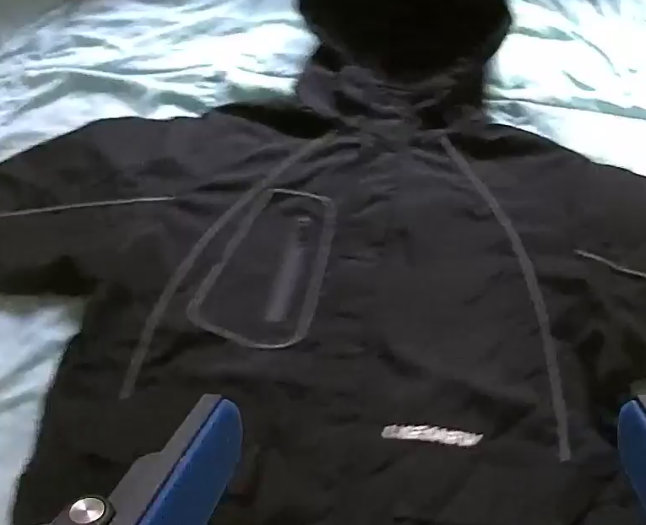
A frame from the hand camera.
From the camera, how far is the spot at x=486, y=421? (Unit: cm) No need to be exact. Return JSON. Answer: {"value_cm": 38}
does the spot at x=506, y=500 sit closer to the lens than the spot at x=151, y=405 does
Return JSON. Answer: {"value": true}
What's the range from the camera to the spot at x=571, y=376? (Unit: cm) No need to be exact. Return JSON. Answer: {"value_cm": 39}
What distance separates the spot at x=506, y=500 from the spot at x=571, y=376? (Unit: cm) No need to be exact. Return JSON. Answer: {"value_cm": 12}
